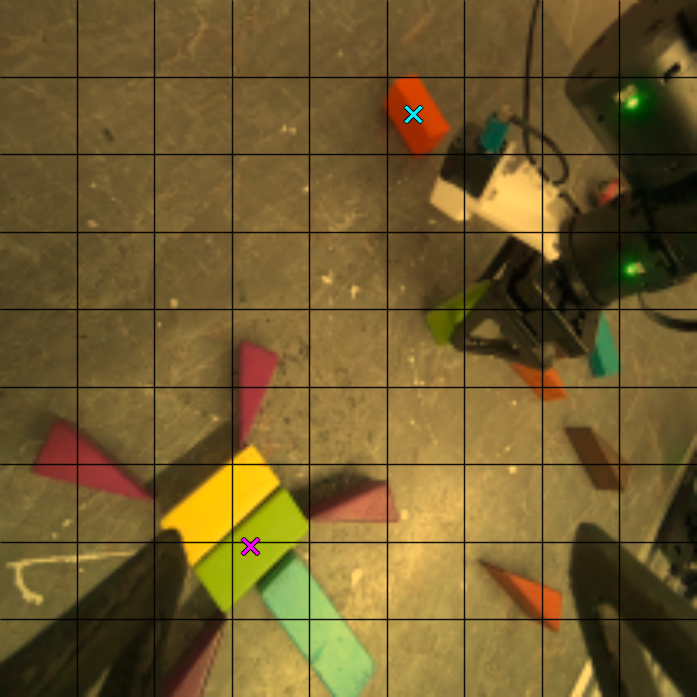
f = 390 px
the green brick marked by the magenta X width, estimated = 30 mm
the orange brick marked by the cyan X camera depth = 356 mm
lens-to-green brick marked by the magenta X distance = 221 mm
